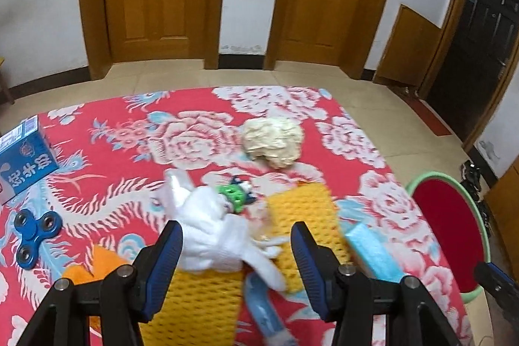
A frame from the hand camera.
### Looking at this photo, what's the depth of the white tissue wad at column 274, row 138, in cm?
23.1 centimeters.

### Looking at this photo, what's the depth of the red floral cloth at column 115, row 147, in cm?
25.4 centimeters.

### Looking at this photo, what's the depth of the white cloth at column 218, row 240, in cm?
12.9 centimeters.

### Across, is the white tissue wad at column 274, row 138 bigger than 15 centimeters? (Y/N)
N.

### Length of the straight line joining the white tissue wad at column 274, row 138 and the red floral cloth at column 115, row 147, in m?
0.189 meters.

